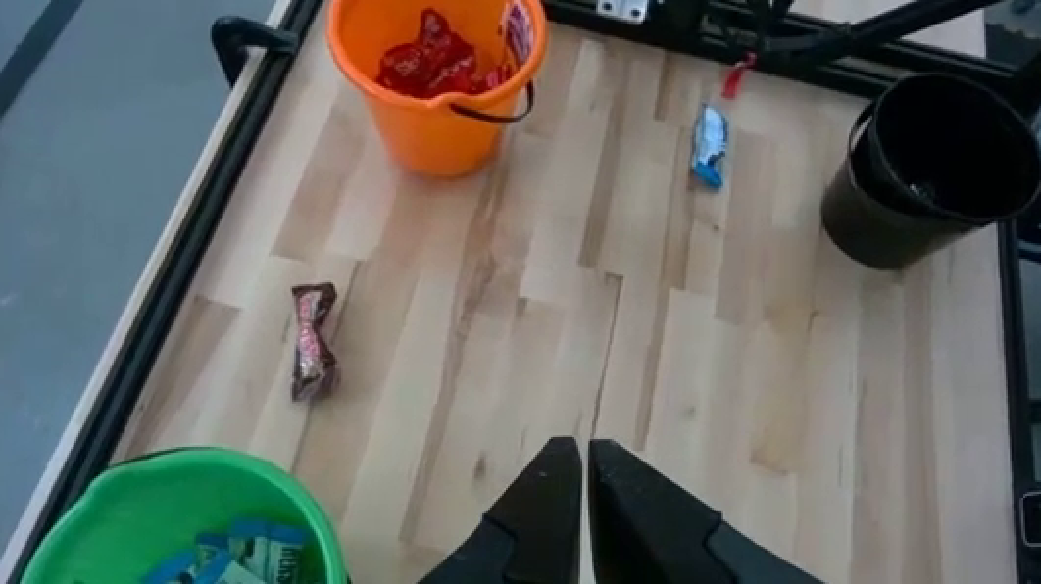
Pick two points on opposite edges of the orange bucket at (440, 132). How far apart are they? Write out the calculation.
True size ~ 12.9 cm
Edge pixels: (357, 86), (532, 86)
Apparent size = 532 - 357 = 175 px
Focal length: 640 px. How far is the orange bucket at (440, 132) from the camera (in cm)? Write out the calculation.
Distance = focal length * true size / apparent size = 640 * 12.9 / 175 = 47.2 cm
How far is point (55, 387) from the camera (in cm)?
129.5
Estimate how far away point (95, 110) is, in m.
1.544
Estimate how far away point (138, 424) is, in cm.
49.0
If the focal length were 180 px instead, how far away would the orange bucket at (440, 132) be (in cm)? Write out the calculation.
Distance = focal length * true size / apparent size = 180 * 12.9 / 175 = 13.3 cm
